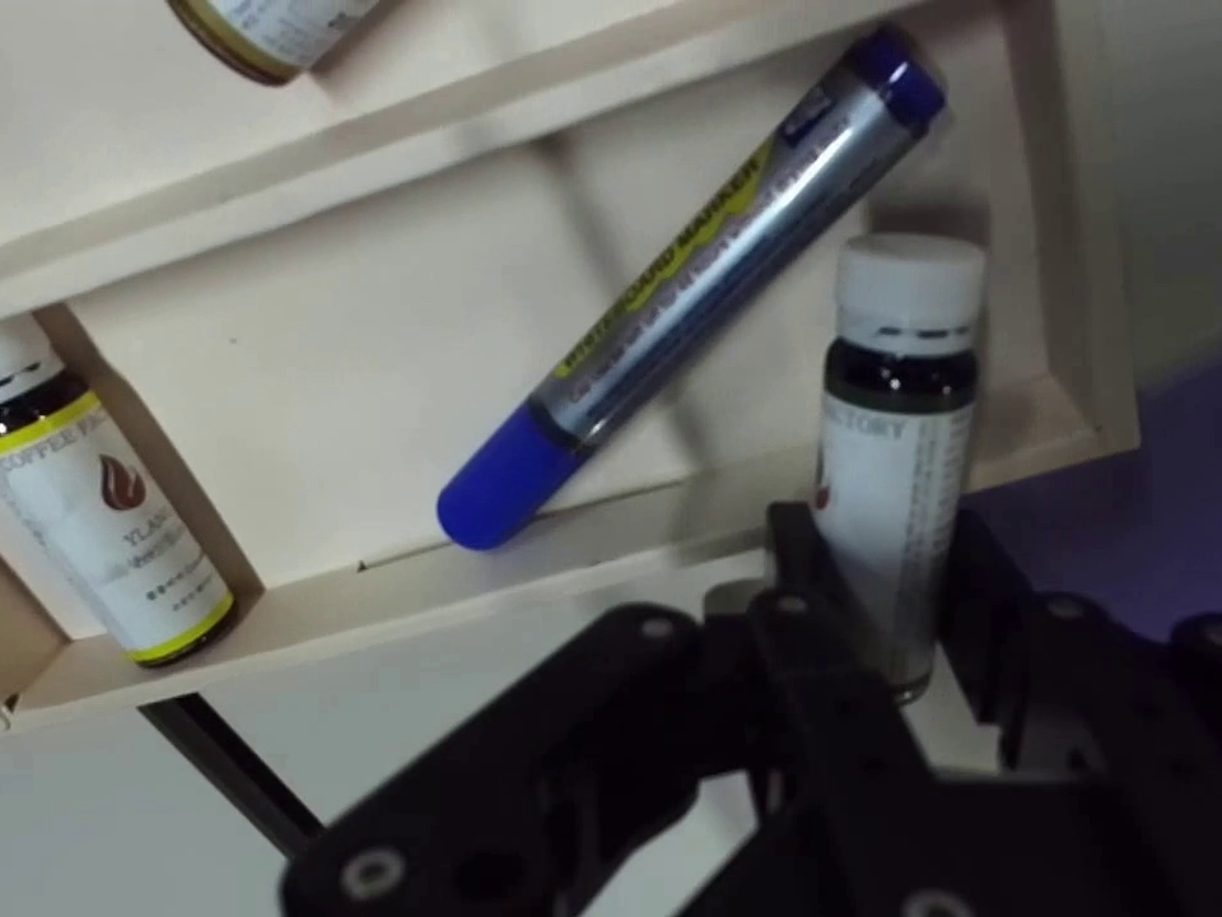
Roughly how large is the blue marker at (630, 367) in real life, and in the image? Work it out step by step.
Physical size ≈ 13.0 cm
Edge pixels: (466, 546), (916, 59)
Apparent size = √((916 − 466)² + (546 − 59)²) = 663 px
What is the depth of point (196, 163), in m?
0.177
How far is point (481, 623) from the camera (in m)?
0.234
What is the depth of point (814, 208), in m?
0.163
